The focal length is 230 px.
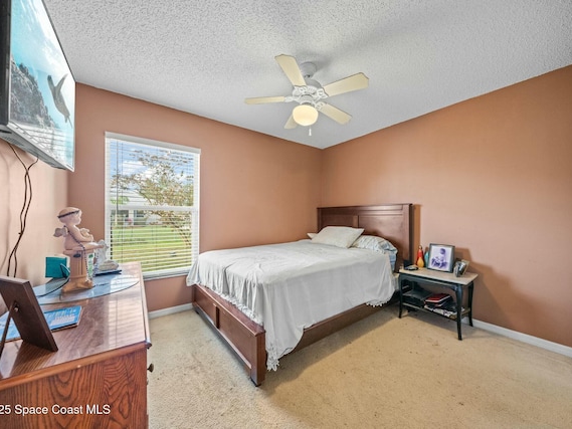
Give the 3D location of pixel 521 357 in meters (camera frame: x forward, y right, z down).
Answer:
(1.97, 2.11, 1.27)

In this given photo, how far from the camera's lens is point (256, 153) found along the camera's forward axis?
3732 millimetres

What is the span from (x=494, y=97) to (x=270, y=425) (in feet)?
11.8

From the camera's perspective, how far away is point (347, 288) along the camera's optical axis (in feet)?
7.77

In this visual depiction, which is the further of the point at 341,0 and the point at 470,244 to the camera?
the point at 470,244

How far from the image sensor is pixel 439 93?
98.4 inches

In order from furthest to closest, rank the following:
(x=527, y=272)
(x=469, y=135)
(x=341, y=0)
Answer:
1. (x=469, y=135)
2. (x=527, y=272)
3. (x=341, y=0)

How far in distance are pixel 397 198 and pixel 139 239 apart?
3.46m

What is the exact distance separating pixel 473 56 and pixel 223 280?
9.86 feet

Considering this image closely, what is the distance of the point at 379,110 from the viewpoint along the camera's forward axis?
291cm

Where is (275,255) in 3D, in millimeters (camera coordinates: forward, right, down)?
(2679, -104, 478)

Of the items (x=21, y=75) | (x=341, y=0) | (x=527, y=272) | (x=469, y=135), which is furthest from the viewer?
(x=469, y=135)

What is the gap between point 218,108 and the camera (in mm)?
2942

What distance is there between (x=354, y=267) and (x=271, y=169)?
2.21 m

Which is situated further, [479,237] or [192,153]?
[192,153]

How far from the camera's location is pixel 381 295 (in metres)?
2.72

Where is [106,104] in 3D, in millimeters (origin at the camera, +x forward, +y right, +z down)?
(2643, -1970, -1206)

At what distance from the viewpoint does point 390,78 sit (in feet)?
7.42

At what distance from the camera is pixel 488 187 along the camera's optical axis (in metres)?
2.45

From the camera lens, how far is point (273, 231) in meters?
3.97

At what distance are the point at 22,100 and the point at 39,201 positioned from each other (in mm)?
886

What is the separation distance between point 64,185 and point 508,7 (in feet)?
12.5

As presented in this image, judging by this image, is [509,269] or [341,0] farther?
[509,269]
